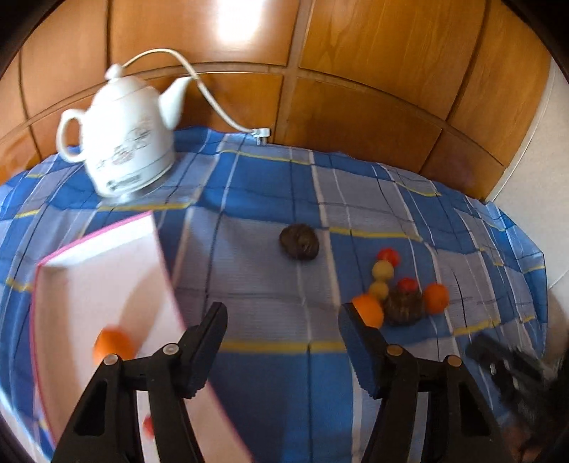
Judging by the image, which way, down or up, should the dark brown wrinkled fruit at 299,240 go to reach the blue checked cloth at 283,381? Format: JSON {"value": "down"}
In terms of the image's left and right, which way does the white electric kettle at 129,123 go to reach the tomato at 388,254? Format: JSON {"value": "right"}
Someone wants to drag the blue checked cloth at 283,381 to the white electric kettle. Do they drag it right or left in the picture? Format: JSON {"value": "left"}
